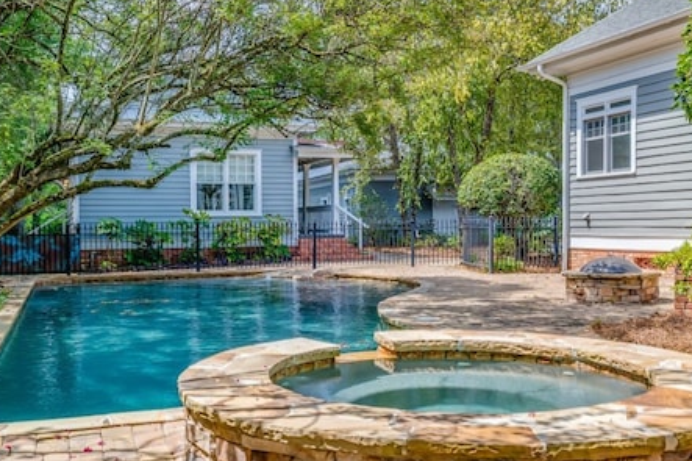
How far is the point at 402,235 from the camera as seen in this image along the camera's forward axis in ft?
79.5

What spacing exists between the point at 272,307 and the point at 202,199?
8011mm

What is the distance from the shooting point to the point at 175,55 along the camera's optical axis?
9785 mm

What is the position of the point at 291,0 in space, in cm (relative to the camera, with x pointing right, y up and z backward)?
(-71, 300, -892)

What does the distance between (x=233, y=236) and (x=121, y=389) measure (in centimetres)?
1125

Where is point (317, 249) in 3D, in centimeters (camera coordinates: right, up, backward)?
(-79, -53, -1956)

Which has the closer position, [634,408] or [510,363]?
[634,408]

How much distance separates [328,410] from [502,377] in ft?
6.83

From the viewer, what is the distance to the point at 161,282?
14.9 metres

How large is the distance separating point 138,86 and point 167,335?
11.2 ft

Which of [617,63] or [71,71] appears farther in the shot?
[617,63]

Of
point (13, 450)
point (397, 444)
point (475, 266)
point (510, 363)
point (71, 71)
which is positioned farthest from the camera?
point (475, 266)

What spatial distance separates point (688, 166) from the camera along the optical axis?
10.9 m

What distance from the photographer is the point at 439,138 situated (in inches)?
822

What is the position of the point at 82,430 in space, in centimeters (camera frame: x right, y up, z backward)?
(-163, -124, -432)

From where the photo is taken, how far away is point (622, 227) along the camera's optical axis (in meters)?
12.3

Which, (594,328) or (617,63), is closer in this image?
(594,328)

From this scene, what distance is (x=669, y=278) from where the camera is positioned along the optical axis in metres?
11.6

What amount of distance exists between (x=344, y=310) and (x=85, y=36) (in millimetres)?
5597

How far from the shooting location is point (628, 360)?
15.3 ft

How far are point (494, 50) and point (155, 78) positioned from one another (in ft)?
36.3

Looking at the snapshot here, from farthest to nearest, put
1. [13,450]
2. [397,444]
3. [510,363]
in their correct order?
[510,363]
[13,450]
[397,444]

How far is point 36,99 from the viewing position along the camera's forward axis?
8807 millimetres
